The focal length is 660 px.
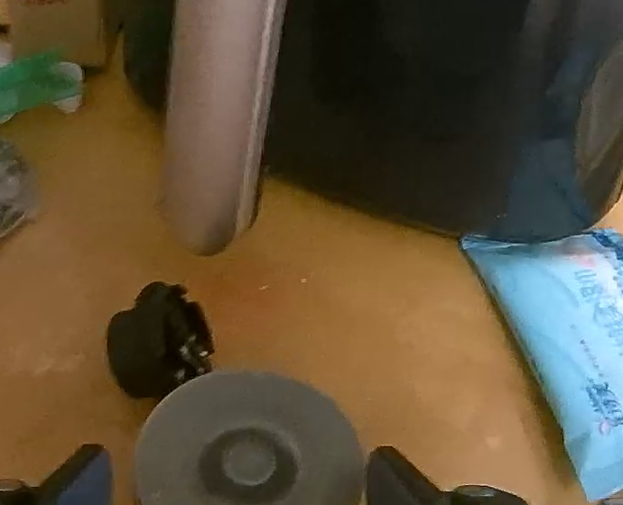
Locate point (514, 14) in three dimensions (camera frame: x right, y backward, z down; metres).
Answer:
(0.069, -0.212, -0.080)

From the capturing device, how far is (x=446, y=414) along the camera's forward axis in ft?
0.728

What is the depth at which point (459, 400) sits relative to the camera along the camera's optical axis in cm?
22.7

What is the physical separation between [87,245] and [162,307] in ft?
0.257

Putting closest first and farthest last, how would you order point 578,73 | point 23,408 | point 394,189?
1. point 23,408
2. point 578,73
3. point 394,189

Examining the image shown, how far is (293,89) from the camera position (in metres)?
0.255

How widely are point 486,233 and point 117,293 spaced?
14.7cm

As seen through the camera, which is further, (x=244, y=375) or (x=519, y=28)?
(x=519, y=28)

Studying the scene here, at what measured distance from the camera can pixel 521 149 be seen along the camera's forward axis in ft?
0.807

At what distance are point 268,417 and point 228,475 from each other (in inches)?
0.75

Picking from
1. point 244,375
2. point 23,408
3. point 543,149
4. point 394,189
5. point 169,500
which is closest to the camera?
point 169,500

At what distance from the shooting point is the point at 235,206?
21.4cm

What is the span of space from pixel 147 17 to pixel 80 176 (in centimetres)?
7.8

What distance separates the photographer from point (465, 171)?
256 millimetres

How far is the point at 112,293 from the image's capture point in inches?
9.62

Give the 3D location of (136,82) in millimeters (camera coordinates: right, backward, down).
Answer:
(-84, -319, -84)

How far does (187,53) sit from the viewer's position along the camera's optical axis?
0.192 metres

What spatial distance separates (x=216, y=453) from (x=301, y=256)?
11.9 centimetres

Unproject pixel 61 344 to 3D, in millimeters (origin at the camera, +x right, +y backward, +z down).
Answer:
(-87, -225, 32)

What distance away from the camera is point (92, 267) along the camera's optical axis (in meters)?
0.253

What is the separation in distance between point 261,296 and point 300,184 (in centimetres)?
6.0

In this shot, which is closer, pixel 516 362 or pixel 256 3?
pixel 256 3

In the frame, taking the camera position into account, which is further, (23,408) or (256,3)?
(23,408)
